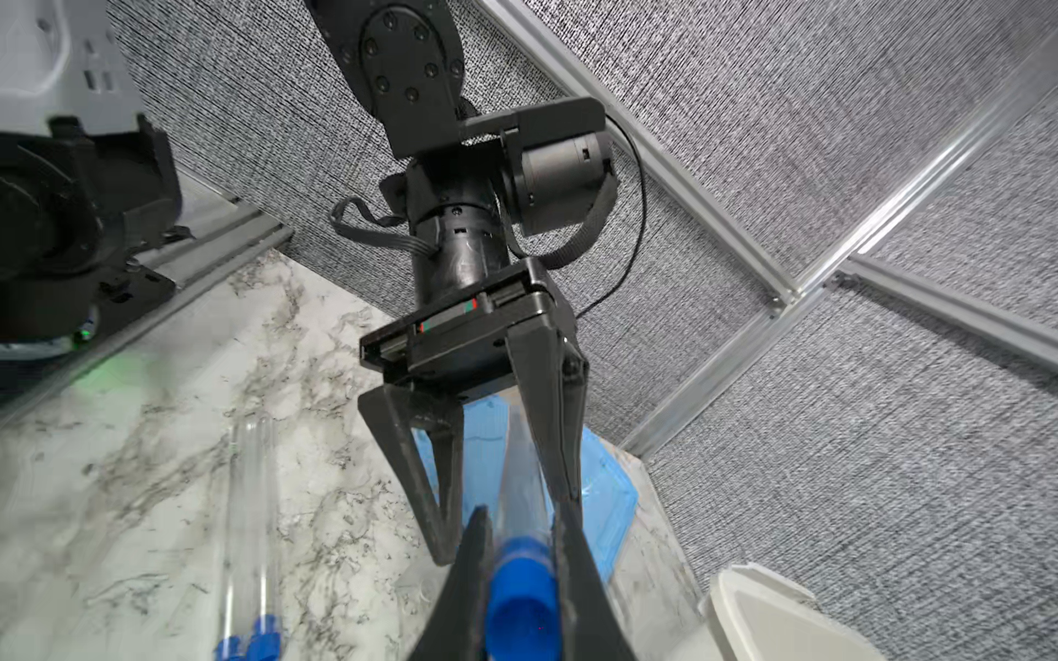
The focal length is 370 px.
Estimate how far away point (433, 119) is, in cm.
18.5
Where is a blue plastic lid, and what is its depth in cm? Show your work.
Location: (523, 637)
Edge pixels: (490, 599), (556, 599)
Size in pixels = 556 − 490 = 66 px
Real size ≈ 1.2 cm
Depth = focal length × real size ÷ size in pixels = 370 × 1.2 ÷ 66 = 6.7 cm
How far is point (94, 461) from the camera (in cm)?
22.3
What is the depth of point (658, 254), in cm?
61.2
